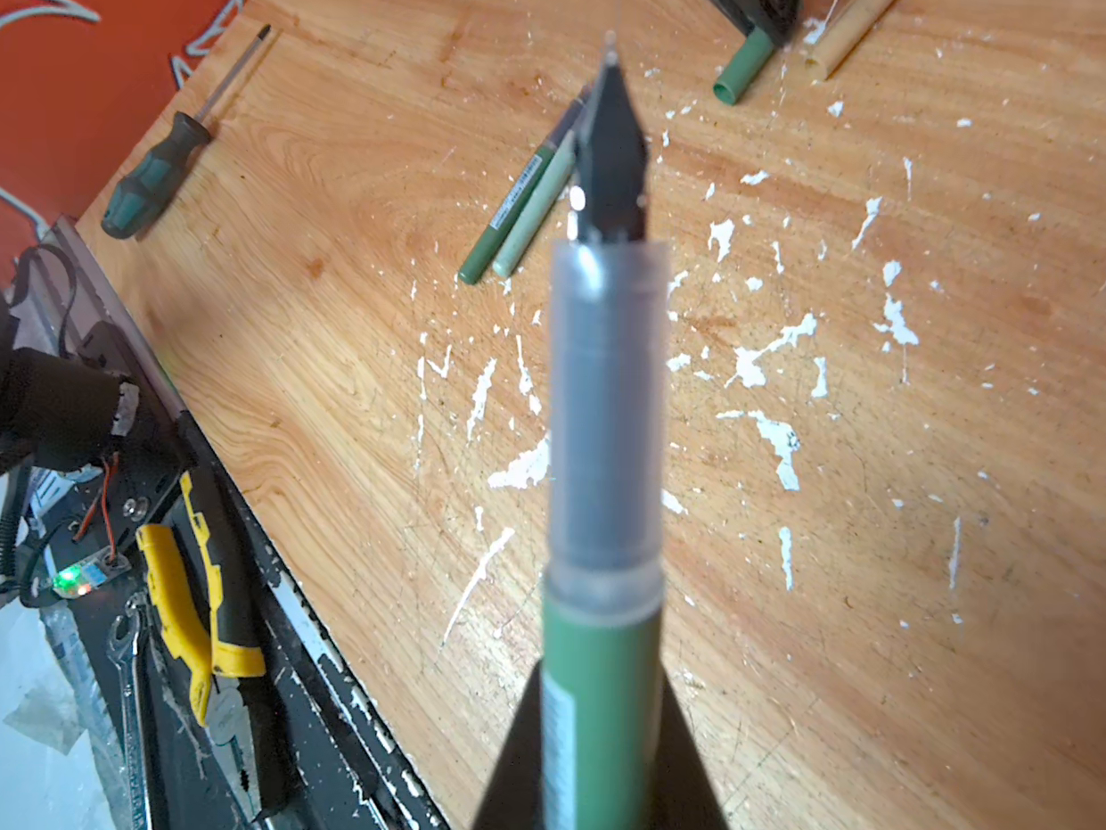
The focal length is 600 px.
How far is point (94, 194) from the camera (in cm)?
60.9
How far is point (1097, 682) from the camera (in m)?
0.164
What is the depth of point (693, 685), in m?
0.206
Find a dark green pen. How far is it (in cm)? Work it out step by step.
Pixel: (506, 216)
Endpoints: (464, 282), (586, 86)
Span in the image = √((586 - 464)² + (282 - 86)²) = 231 px
True span ≈ 11.9 cm
Distance from the camera = focal length · true span / span in the image = 600 · 11.9 / 231 = 30.9 cm
